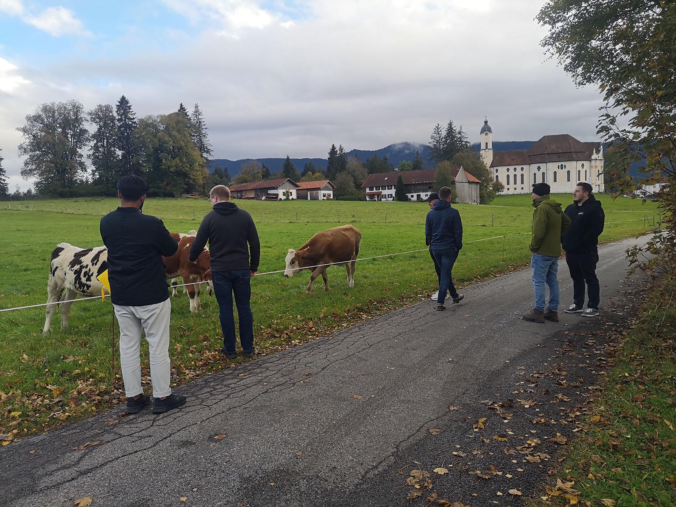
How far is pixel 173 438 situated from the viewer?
14.1ft

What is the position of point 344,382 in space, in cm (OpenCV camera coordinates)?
(9, 171, 555)

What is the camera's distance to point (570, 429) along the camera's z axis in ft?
13.7

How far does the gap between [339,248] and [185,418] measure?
756cm

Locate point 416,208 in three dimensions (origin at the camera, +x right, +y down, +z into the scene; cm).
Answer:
(1079, -623, 5784)

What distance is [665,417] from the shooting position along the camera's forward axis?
4180mm

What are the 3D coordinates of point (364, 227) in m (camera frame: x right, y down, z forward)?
(2.13, -2.08, 33.53)

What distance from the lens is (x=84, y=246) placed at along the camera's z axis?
21375 mm

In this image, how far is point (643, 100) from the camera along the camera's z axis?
21.0 feet

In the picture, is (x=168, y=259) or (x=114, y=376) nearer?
(x=114, y=376)

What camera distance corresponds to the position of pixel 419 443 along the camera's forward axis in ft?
13.2

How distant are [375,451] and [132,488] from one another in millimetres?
2108

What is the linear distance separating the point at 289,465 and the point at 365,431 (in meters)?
0.90

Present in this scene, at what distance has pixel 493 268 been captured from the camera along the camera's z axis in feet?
49.6

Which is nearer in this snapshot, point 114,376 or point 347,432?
point 347,432

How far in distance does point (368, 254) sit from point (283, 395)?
14.5m

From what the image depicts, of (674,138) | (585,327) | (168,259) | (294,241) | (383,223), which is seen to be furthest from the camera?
(383,223)

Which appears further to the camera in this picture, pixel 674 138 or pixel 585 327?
pixel 585 327

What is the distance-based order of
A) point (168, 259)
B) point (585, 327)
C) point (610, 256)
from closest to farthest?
1. point (585, 327)
2. point (168, 259)
3. point (610, 256)

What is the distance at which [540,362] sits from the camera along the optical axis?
19.7ft

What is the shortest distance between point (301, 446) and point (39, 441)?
279cm

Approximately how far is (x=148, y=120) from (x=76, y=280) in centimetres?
7535

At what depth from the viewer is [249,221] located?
668 cm
